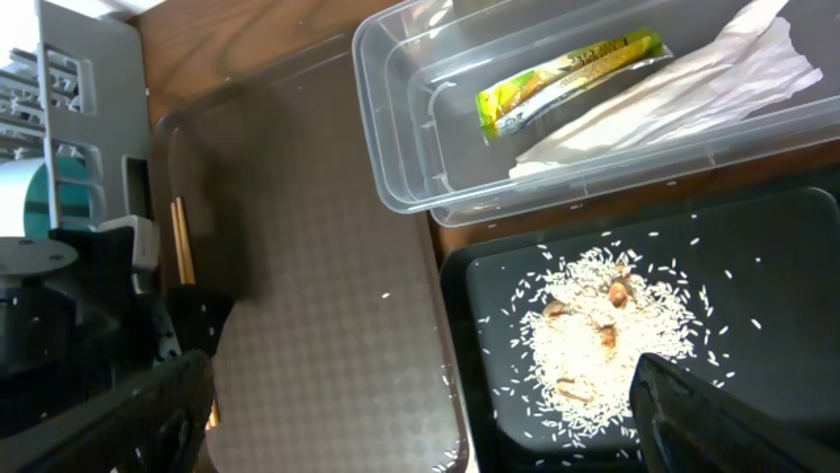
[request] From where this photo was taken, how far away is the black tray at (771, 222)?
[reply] 277 mm.
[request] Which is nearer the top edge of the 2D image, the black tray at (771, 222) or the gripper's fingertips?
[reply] The black tray at (771, 222).
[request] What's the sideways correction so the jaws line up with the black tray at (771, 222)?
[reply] 232 mm to the right.
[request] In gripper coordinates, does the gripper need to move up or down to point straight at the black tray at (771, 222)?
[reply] Down.
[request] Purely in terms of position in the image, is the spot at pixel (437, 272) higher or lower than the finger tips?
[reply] Higher.
